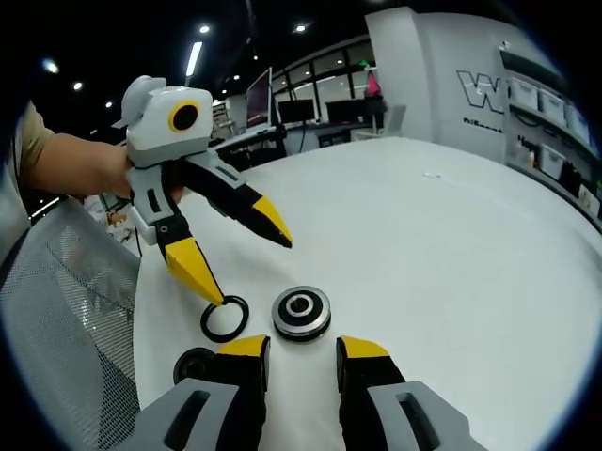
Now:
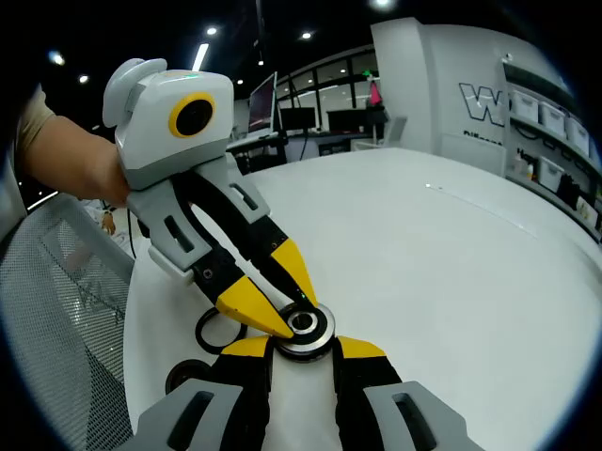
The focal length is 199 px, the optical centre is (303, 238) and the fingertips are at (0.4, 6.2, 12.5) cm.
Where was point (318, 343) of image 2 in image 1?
[314, 324]
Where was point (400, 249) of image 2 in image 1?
[397, 238]
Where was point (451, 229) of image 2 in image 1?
[450, 218]
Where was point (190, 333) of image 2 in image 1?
[196, 323]
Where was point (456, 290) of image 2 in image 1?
[453, 279]
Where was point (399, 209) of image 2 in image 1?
[397, 198]
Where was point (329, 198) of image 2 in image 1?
[328, 189]
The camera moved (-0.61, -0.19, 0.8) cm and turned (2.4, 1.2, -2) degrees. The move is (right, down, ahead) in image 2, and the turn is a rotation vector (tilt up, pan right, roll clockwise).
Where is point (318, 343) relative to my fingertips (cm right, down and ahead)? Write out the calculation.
In image 1: (314, 324)
Lens distortion: too large to triangulate
Depth ≈ 11.1 cm
Right of the camera ≈ 0.9 cm
Down from the camera ≈ 6.6 cm
From the fingertips = (right, down, depth) − fingertips = (0.9, 6.6, 11.1) − (0.4, 6.2, 12.5) = (0.5, 0.4, -1.4) cm
Would closing now pinch that exact spot? yes
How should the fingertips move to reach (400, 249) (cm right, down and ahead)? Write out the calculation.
In image 1: (397, 238)
Lens distortion: small
Without the rotation = (397, 238) rotated by (-2.4, -1.2, 2) degrees = (392, 249)
Disparity in x = 392 − 400 = -8 px, too small to triangulate
Depth ≈ 20.5 cm
Right of the camera ≈ 10.9 cm
Down from the camera ≈ 1.3 cm
From the fingertips = (right, down, depth) − fingertips = (10.9, 1.3, 20.5) − (0.4, 6.2, 12.5) = (10.5, -4.9, 8.0) cm
Would closing now pinch that exact spot? no
